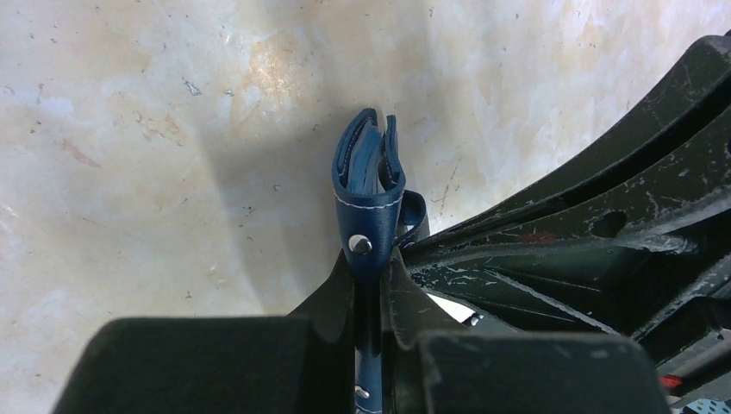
The surface at column 653, row 278 sits 4.3in from the camera.
The surface at column 58, row 110 sits 4.2in from the camera.
The surface at column 289, row 187 sits 6.0in from the camera.
The surface at column 143, row 40 sits 4.4in from the camera.
The surface at column 169, row 183 sits 5.0in from the camera.
The surface at column 195, row 109 sits 5.0in from the camera.
The segment joining the surface at column 58, row 110 and the surface at column 604, row 156 has a length of 6.4in.
